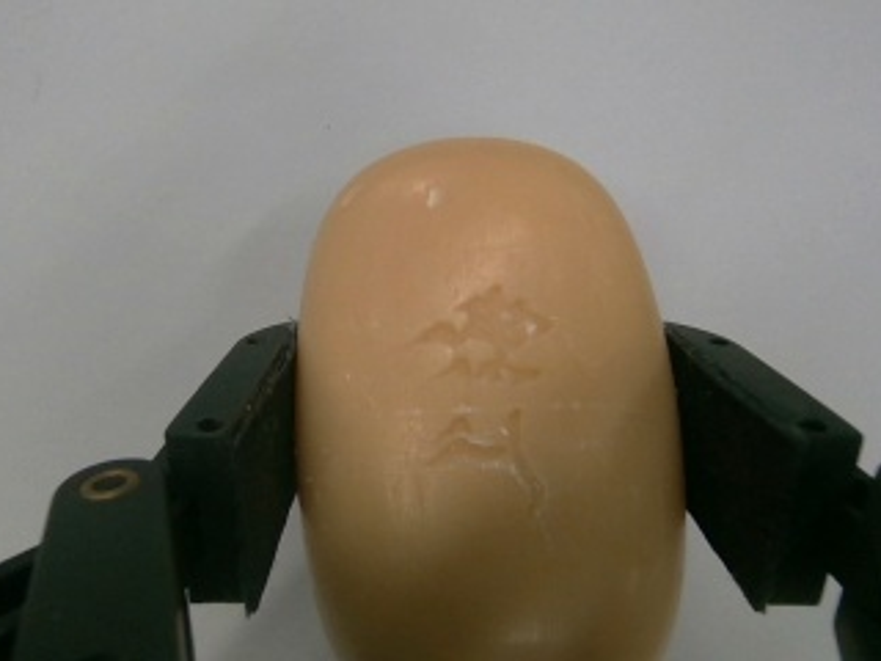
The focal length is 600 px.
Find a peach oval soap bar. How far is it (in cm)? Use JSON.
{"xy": [491, 469], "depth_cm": 7.4}
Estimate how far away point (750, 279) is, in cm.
14.4
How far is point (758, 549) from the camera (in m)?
0.072
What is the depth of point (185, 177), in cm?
15.3
